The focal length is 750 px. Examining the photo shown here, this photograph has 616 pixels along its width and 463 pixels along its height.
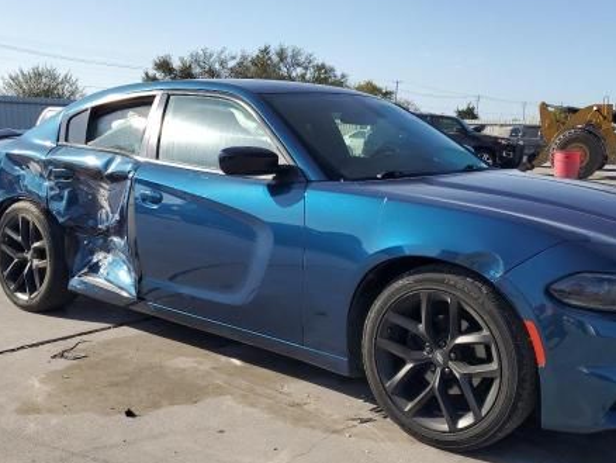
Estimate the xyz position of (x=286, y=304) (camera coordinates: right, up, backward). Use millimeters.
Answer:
(-103, -349, -3566)

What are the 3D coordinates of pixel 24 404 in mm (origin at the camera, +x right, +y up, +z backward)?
(-1368, -839, -3675)

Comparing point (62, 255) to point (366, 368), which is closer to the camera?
point (366, 368)

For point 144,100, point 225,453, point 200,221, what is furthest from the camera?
point 144,100

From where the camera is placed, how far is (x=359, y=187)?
3458 millimetres

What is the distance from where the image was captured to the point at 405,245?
10.2 feet

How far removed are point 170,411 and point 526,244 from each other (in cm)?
185

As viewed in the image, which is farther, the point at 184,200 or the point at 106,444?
the point at 184,200

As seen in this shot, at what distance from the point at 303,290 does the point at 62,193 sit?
6.96ft

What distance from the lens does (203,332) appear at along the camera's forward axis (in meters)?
4.83

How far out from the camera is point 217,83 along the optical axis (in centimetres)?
430

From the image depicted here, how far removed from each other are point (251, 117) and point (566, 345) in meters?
2.05

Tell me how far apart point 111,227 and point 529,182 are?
2.40 m

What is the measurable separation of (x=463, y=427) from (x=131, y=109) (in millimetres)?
2868

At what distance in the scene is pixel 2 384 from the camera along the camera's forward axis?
3.93 metres

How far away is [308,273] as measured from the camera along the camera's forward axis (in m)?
3.45

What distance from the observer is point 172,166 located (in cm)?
420

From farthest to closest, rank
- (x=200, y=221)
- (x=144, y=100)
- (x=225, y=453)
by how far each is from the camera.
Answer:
(x=144, y=100) > (x=200, y=221) > (x=225, y=453)

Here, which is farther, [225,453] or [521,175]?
[521,175]

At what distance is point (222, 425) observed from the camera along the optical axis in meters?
3.42

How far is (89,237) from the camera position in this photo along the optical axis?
4718mm

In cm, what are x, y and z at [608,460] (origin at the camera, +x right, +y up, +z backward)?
(127, -97, -306)

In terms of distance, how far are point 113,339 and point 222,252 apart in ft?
4.28
